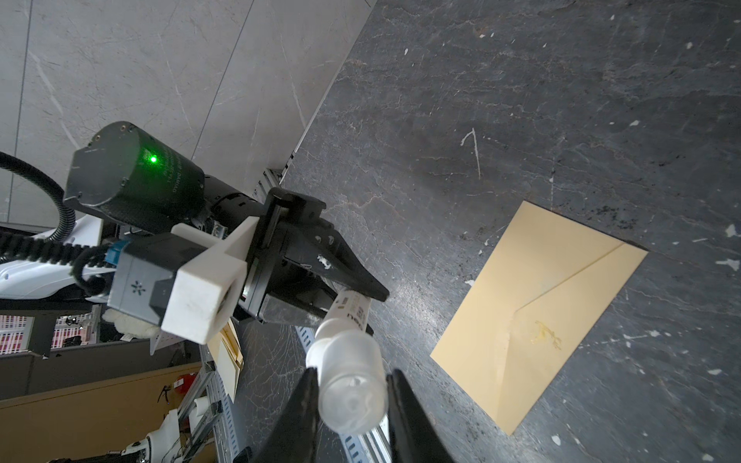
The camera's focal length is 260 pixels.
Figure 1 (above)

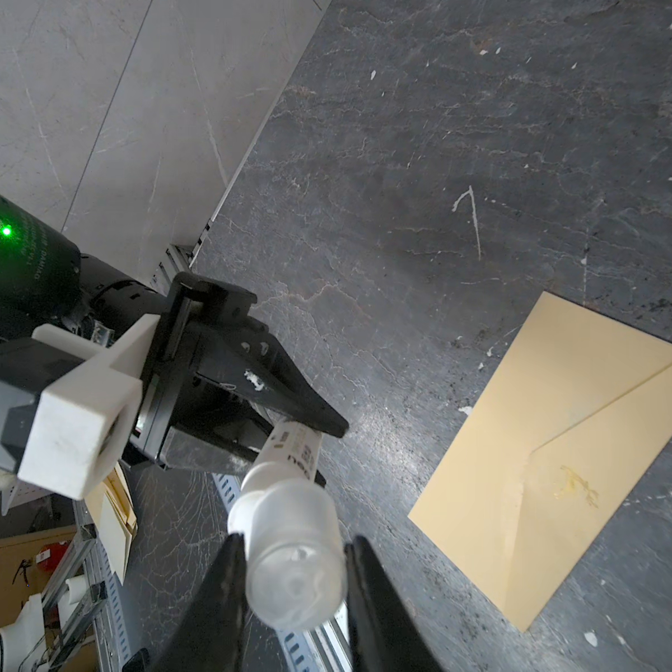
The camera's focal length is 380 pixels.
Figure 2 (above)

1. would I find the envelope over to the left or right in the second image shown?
right
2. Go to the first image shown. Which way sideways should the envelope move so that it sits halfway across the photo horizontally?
left
